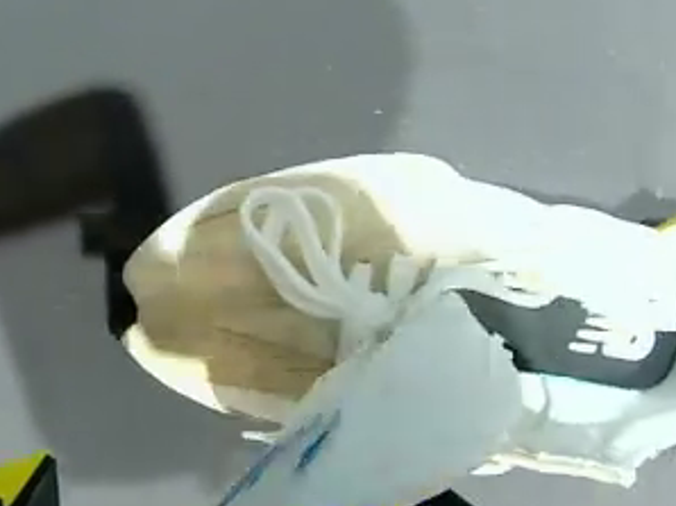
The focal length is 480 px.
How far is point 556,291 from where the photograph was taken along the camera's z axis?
0.187m

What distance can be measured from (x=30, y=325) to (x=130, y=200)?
0.083 metres

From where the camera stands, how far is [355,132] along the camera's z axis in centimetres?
21.2

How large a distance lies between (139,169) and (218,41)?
7.0cm

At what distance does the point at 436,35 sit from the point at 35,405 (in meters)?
0.275

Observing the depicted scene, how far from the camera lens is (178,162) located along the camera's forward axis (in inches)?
7.98

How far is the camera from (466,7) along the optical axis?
213mm

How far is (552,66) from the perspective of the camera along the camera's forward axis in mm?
222

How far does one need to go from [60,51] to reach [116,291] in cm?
12.3

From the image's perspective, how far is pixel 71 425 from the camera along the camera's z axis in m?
0.206

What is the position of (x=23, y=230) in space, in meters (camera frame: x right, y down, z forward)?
(-0.149, -0.013, 0.195)

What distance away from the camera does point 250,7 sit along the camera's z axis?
20.0 cm

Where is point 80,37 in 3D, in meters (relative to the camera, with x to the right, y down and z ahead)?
(-0.116, -0.107, 0.190)

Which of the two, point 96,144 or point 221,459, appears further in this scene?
point 221,459

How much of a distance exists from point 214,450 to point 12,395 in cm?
11.2

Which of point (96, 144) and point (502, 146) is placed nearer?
point (96, 144)

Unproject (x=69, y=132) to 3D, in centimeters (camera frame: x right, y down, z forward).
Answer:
(-12.2, -5.9, 19.4)

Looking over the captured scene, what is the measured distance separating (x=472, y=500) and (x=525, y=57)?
0.762 feet

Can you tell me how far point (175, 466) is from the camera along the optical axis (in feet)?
0.706

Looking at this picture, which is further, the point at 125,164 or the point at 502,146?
the point at 502,146

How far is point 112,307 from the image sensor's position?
8.04 inches
